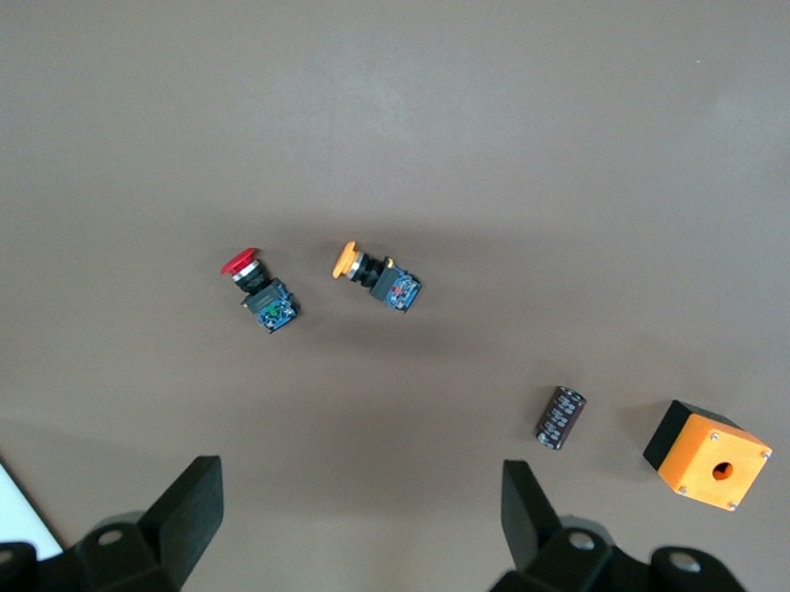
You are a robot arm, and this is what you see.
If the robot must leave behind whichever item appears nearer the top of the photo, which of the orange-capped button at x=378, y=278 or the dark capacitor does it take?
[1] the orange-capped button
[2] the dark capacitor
[2]
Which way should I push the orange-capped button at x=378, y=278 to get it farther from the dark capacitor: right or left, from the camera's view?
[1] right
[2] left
[2]
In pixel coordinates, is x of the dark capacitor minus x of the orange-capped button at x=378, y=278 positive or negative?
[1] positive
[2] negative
[1]
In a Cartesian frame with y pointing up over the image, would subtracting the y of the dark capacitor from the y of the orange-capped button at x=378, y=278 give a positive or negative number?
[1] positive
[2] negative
[1]
